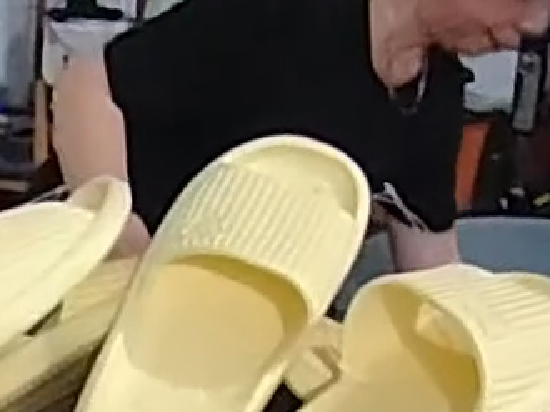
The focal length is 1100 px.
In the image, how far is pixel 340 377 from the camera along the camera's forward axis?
0.60 meters

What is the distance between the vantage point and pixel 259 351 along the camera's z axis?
0.61 meters

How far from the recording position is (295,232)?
61.1 centimetres

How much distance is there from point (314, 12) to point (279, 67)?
7.1cm

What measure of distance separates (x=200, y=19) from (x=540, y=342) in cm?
66.3

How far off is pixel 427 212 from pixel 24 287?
0.89m

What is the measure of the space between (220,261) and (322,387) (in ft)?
0.31

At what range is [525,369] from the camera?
0.56m

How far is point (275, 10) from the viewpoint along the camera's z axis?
45.97 inches

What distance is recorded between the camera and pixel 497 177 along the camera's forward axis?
272.1 cm

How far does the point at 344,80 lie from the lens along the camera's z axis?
1221 millimetres

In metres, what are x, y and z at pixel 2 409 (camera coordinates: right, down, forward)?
(-0.149, 0.112, 0.590)

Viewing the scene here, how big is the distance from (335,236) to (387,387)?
9.0 cm

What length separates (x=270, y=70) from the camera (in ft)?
3.85

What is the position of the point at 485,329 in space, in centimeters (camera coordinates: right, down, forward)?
(10.5, 6.2, 56.7)

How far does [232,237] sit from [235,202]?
30 mm

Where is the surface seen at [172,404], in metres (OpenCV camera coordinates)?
(-0.054, 0.105, 0.577)

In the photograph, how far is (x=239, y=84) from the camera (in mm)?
1160
